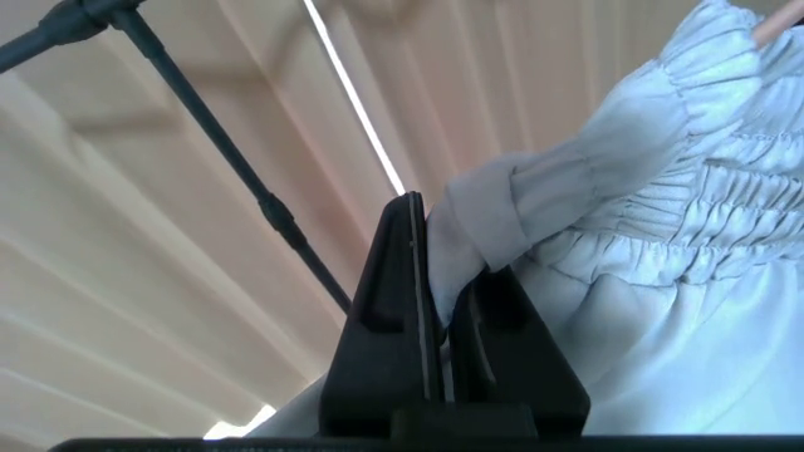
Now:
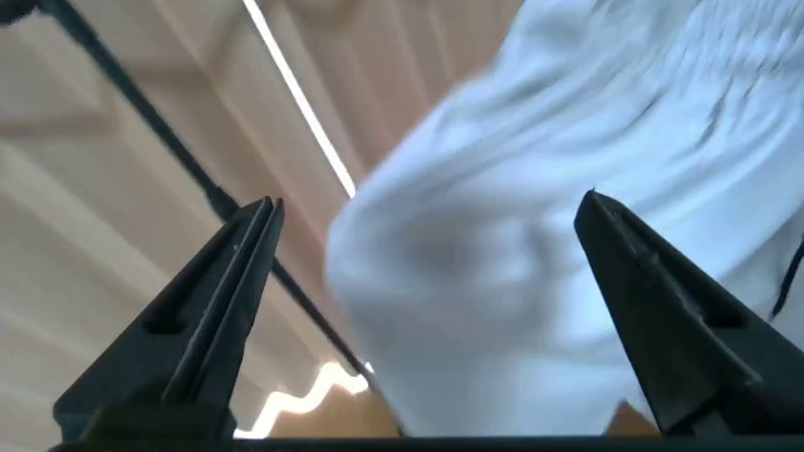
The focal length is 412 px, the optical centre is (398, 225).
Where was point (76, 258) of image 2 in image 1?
[142, 246]
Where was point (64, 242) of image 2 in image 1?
[133, 232]
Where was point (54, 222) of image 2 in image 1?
[124, 213]
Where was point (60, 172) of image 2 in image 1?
[131, 168]
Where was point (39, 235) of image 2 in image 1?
[112, 224]
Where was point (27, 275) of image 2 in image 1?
[101, 259]
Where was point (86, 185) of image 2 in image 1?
[152, 180]
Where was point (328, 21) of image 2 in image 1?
[389, 23]
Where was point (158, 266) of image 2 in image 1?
[215, 258]
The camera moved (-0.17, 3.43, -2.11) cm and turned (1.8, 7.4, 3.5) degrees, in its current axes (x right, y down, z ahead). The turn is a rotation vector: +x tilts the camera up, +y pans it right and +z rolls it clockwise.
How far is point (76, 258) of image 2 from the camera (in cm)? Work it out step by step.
Same point in image 1: (142, 246)
Lens distortion: small
Without the rotation = (142, 246) rotated by (-1.8, -7.4, -3.5) degrees = (63, 281)
Parallax in y = 281 − 258 = 23 px
Pixels from centre = 281 − 225 = 56 px
Depth = (focal length × move down − pixels from centre × move ahead) / parallax = (412 × 3.43 − 56 × (-2.11)) / 23 = (1413.16 − (-118.16)) / 23 = 1531.32 / 23 = 66.6 cm
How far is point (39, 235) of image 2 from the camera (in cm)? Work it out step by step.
Same point in image 1: (112, 224)
Lens distortion: small
Without the rotation = (112, 224) rotated by (-1.8, -7.4, -3.5) degrees = (25, 259)
Parallax in y = 259 − 235 = 24 px
Pixels from centre = 259 − 225 = 34 px
Depth = (focal length × move down − pixels from centre × move ahead) / parallax = (412 × 3.43 − 34 × (-2.11)) / 24 = (1413.16 − (-71.74)) / 24 = 1484.9 / 24 = 61.9 cm
